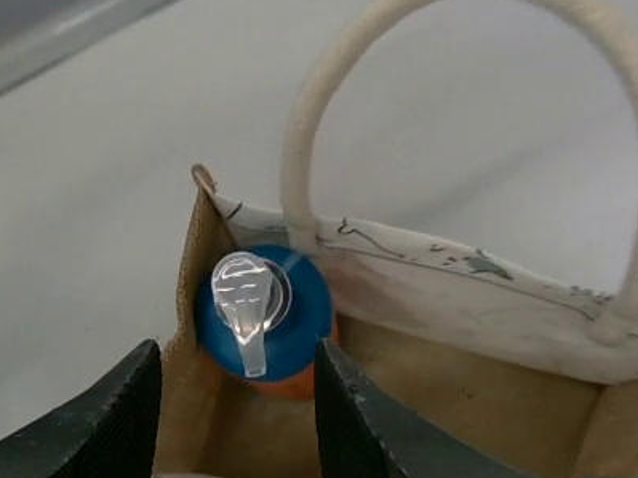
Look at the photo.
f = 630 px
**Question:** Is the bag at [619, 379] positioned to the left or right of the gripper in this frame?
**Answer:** right

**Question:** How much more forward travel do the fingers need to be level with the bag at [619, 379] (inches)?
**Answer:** 2.6

